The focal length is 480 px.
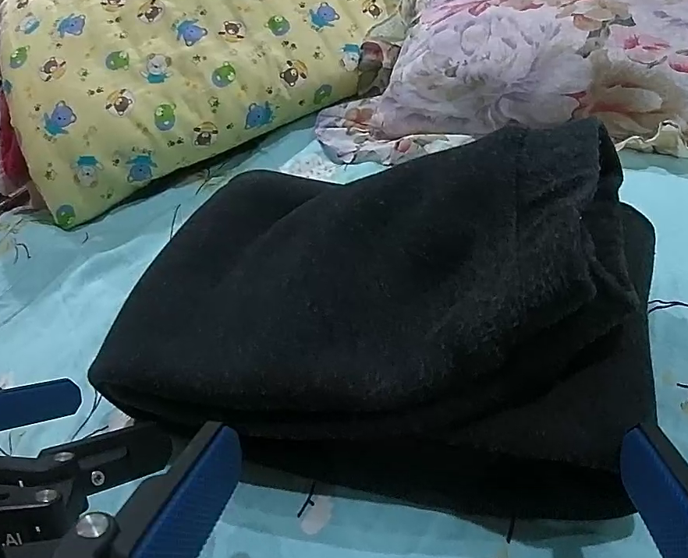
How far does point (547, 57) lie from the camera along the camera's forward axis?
1.078ft

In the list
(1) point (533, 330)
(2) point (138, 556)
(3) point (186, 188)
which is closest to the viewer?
(2) point (138, 556)

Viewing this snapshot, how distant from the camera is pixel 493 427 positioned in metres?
0.13

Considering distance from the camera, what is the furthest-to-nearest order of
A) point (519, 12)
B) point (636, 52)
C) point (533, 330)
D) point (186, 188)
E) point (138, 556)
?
point (186, 188) > point (519, 12) > point (636, 52) > point (533, 330) > point (138, 556)

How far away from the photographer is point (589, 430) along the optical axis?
0.369 ft

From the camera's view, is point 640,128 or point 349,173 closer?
point 640,128

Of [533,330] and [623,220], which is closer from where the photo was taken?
[533,330]

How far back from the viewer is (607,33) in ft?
0.98

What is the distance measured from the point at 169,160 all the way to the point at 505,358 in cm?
42.7

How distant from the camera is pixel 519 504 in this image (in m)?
0.13

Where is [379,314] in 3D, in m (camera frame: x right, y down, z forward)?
(0.011, 0.011, 0.151)

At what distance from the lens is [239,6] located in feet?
1.49

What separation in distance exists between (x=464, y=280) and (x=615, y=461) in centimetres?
7.0

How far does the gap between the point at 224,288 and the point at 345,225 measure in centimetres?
5.8

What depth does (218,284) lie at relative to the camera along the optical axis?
19.9 cm

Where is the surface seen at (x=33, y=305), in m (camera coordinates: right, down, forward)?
(-0.278, 0.021, 0.361)

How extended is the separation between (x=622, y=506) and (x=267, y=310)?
0.14 m

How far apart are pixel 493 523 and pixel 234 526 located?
9.5cm

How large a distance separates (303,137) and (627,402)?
0.43 metres

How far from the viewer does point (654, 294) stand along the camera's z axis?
18.9cm

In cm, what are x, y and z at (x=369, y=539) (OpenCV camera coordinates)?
(0.6, 8.7, 14.5)

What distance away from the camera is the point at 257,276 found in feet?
0.61

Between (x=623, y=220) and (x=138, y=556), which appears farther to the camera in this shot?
(x=623, y=220)
